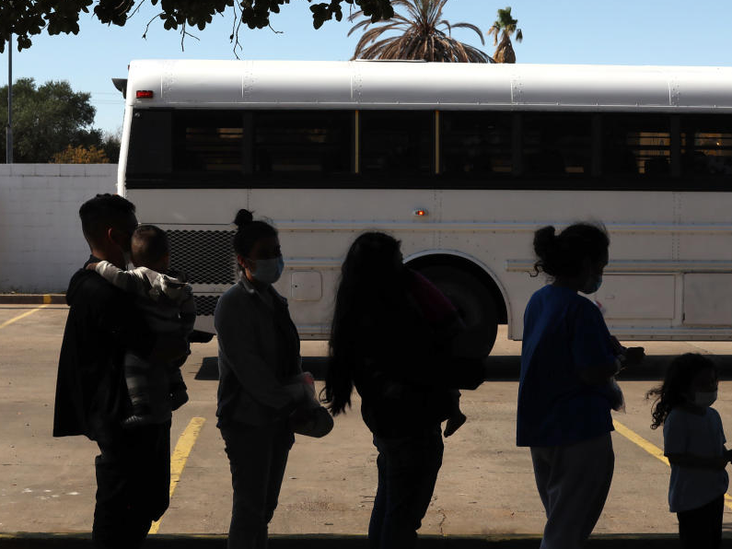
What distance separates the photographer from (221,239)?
37.0 feet

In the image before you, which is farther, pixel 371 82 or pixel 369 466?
pixel 371 82

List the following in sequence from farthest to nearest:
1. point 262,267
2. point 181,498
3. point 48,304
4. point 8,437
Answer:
point 48,304, point 8,437, point 181,498, point 262,267

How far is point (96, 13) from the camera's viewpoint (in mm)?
7204

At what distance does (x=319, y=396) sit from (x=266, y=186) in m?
2.26

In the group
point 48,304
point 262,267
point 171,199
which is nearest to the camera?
point 262,267

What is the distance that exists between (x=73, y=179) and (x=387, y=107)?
1049cm

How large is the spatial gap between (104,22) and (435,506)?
12.1ft

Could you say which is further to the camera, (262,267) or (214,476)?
(214,476)

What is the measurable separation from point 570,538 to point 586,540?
0.91 ft

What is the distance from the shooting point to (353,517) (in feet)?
20.4

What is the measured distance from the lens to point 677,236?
38.5 ft

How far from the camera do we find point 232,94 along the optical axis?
1140 centimetres

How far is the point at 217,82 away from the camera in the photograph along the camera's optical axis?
11.4 metres

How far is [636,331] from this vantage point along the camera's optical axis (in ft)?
38.8

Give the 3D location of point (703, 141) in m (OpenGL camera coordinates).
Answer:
(3.45, 1.36, -11.75)

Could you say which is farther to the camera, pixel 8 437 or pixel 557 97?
pixel 557 97

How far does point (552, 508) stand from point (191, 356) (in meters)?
8.43

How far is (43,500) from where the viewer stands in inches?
253

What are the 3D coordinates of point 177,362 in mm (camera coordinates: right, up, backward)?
(-772, -360, -4608)

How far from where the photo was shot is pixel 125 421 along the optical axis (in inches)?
173

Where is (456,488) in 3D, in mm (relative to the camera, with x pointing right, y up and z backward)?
(539, -1285, -6881)

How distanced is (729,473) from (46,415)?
527 cm
